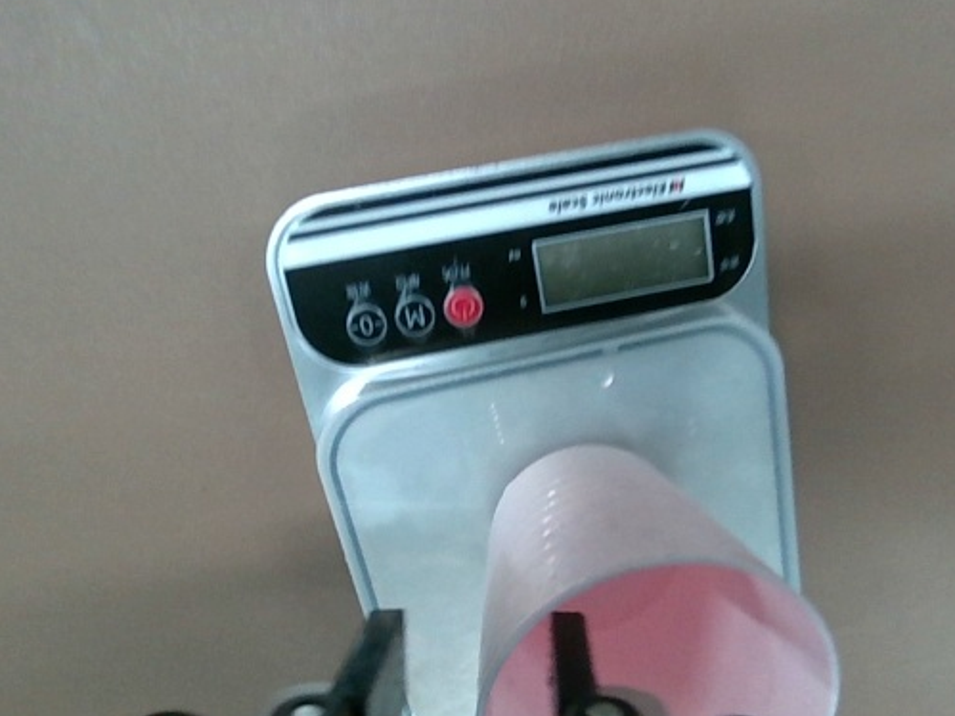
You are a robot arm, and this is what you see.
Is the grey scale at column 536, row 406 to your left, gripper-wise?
No.

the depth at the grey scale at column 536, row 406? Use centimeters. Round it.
In this image, the depth of the grey scale at column 536, row 406 is roughly 23 centimeters.

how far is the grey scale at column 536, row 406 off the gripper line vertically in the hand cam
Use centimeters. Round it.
On the wrist cam picture, the grey scale at column 536, row 406 is away from where the fingers aim, vertically, by 5 centimeters up.

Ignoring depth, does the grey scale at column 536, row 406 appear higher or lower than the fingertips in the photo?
The grey scale at column 536, row 406 is higher in the photo.

